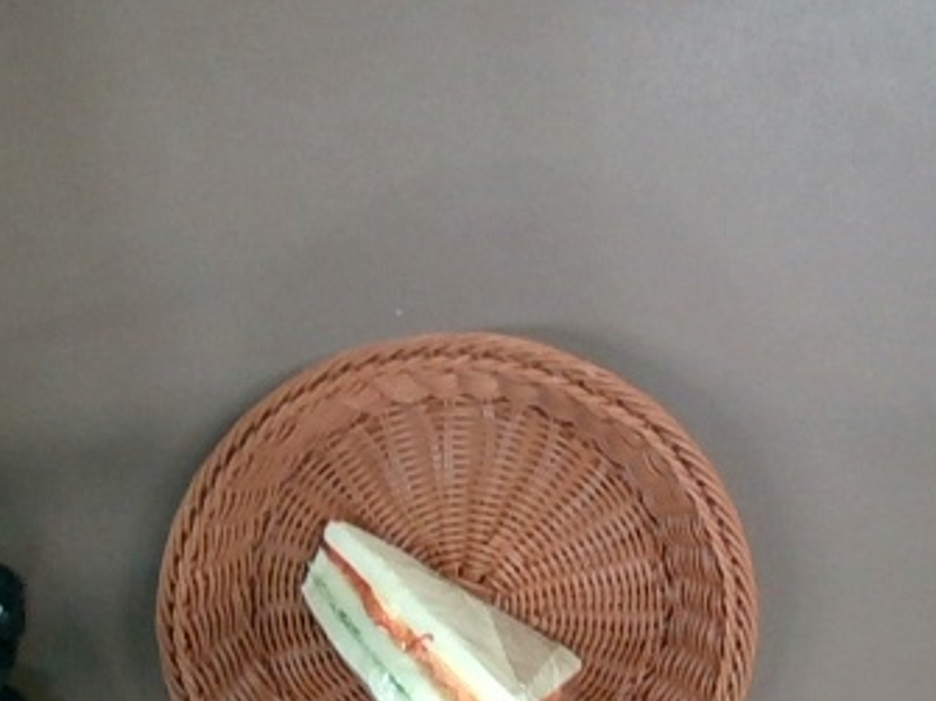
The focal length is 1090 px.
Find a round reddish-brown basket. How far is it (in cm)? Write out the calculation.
Position in the image: (610, 473)
Opposite edges: (160, 664), (750, 565)
Size in pixels = √((750 − 160)² + (664 − 565)²) = 598 px
Actual size ≈ 29.2 cm
Distance from the camera = focal length × actual size ÷ size in pixels = 1090 × 29.2 ÷ 598 = 53.2 cm
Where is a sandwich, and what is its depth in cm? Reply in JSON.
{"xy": [431, 657], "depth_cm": 48.9}
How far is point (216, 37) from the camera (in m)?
0.52
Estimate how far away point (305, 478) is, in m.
0.55
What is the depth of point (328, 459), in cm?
55.1
